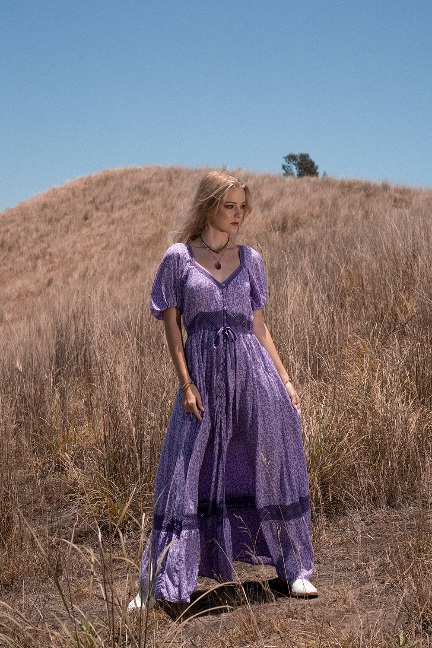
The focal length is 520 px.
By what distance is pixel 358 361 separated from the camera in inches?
171

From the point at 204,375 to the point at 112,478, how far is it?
140 centimetres

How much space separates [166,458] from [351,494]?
1.41 meters

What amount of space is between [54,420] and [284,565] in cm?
246

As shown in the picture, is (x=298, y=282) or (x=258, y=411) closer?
(x=258, y=411)

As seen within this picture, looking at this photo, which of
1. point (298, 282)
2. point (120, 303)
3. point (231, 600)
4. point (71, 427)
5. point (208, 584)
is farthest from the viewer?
point (120, 303)

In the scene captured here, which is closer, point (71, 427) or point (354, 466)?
point (354, 466)

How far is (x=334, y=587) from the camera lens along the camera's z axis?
7.52 ft

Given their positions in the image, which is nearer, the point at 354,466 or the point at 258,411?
the point at 258,411

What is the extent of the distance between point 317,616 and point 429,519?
90 centimetres

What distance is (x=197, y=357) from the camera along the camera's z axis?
2297mm

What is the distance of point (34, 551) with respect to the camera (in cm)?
267

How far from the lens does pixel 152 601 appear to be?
2168 mm

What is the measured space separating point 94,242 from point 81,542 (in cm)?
1387

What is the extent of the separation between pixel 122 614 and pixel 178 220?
5.76 feet

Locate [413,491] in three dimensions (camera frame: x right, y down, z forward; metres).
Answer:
(1.18, 1.00, 3.10)

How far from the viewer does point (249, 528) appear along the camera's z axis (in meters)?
2.32

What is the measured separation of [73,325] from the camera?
5816 mm

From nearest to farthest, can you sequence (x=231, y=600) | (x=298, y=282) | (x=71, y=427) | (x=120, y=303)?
(x=231, y=600) → (x=71, y=427) → (x=298, y=282) → (x=120, y=303)

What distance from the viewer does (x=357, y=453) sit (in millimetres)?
3135

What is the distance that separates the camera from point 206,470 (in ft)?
7.39

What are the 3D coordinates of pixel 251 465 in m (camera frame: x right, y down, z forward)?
(0.16, 0.63, 2.30)

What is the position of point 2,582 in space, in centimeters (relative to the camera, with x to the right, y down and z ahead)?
(-106, 128, 258)
